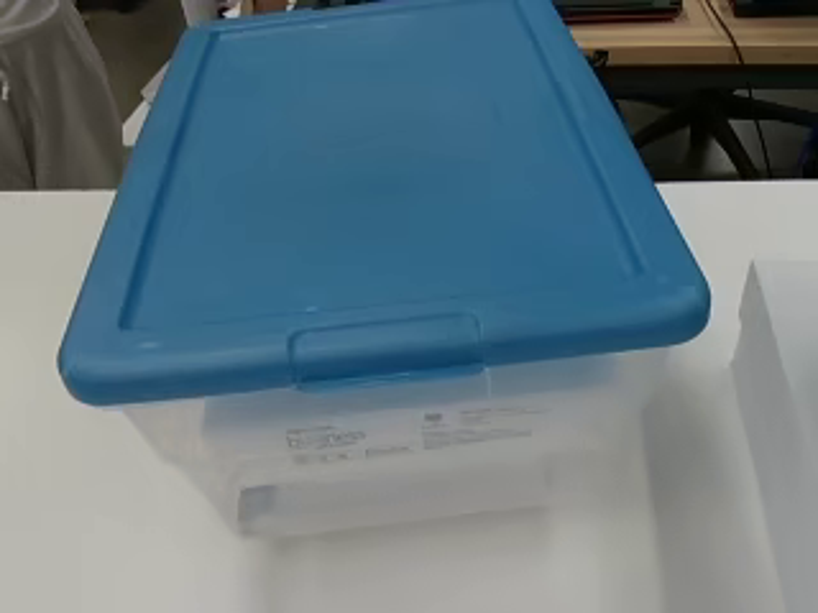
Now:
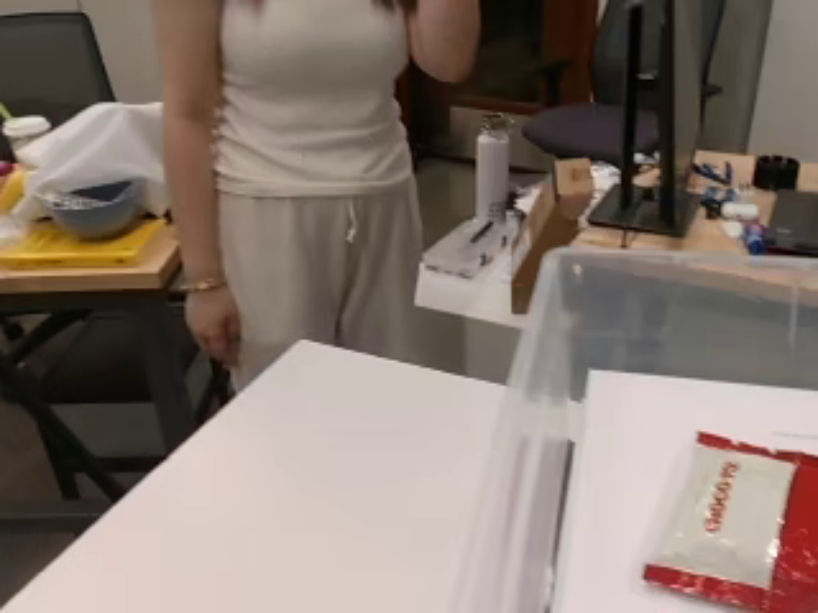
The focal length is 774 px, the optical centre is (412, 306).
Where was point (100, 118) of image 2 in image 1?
out of view
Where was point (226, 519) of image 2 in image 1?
out of view
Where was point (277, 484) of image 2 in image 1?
out of view
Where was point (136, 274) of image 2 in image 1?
out of view
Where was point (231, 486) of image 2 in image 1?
out of view
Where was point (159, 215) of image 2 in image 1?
out of view
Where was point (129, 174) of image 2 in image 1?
out of view
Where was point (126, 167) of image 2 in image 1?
out of view
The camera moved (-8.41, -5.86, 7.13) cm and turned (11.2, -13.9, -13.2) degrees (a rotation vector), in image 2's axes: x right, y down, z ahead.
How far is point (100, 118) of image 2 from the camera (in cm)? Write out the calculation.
Match in image 1: out of view, so can't triangulate
Depth by eye ~ 128.4 cm
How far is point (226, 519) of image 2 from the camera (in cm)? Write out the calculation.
Match in image 1: out of view, so can't triangulate
Depth by eye ~ 62.5 cm
